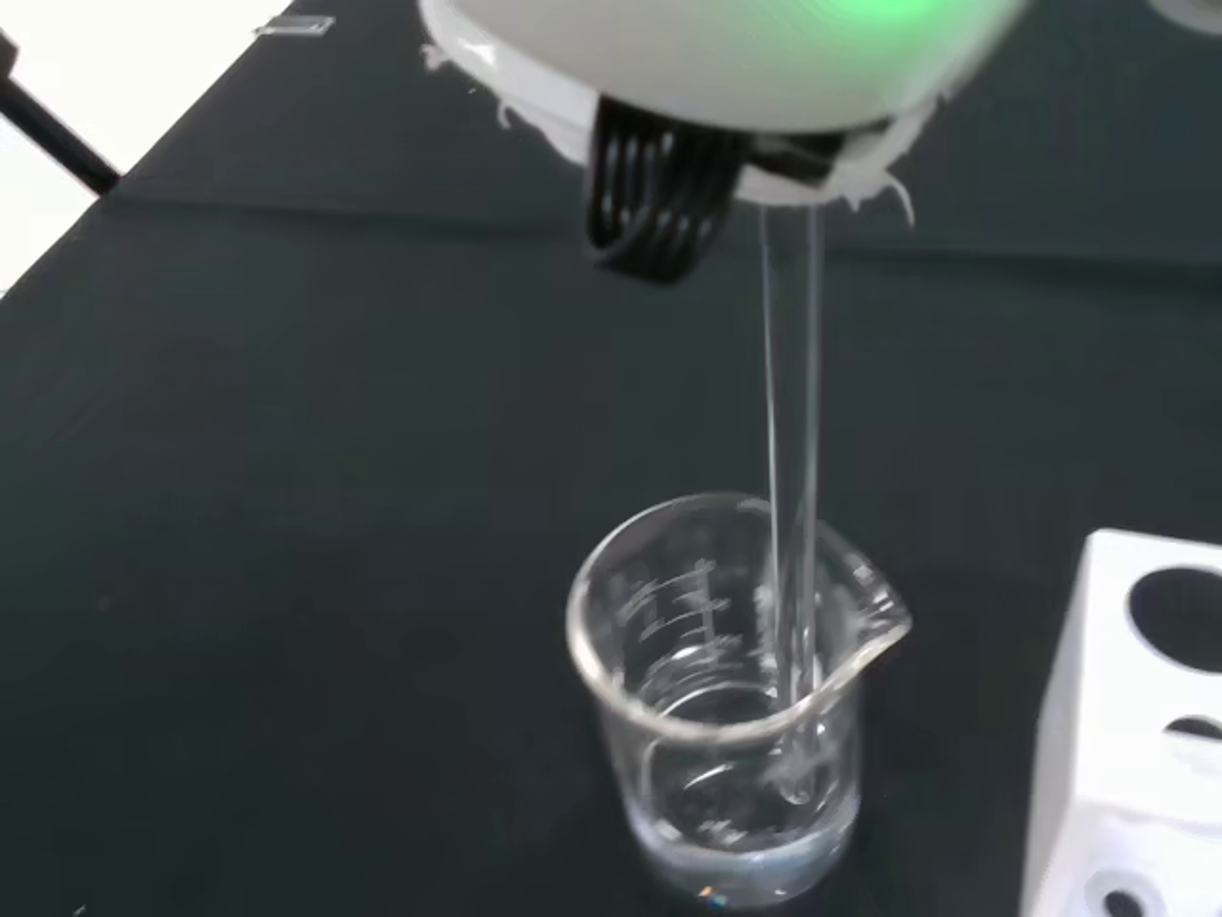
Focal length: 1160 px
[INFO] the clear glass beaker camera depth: 26cm
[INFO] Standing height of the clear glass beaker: 10cm
